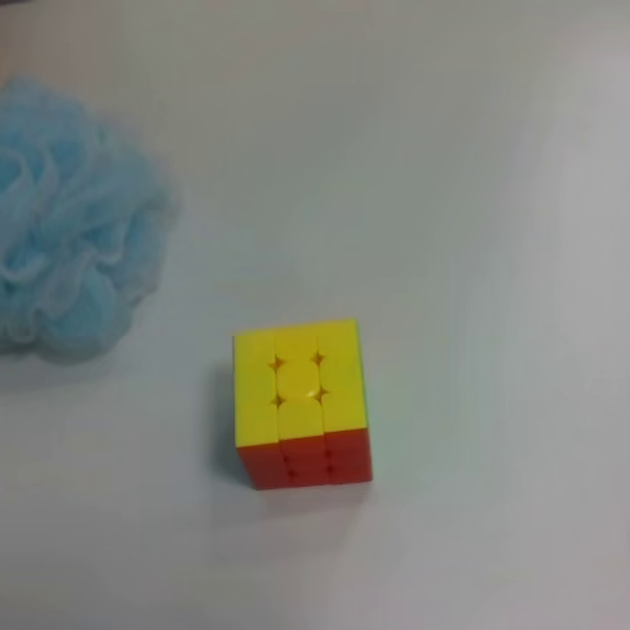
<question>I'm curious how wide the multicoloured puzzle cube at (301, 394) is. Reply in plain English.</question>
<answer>It's about 4.4 cm across.</answer>
